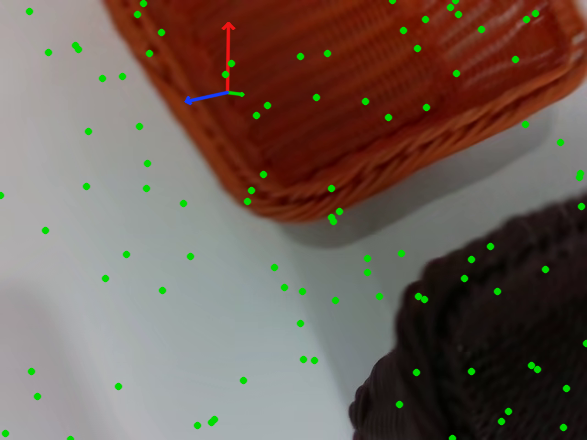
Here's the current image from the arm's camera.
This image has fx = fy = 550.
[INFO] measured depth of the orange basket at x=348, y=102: 33.6 cm
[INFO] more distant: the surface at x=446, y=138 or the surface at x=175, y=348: the surface at x=175, y=348
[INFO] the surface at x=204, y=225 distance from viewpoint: 31.7 cm
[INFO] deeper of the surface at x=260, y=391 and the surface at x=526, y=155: the surface at x=526, y=155
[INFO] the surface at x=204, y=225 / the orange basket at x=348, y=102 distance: 11.4 cm
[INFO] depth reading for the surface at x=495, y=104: 26.0 cm
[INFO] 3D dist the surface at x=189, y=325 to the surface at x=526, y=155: 23.5 cm
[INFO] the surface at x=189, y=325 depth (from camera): 30.3 cm
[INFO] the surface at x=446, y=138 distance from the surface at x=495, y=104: 3.2 cm
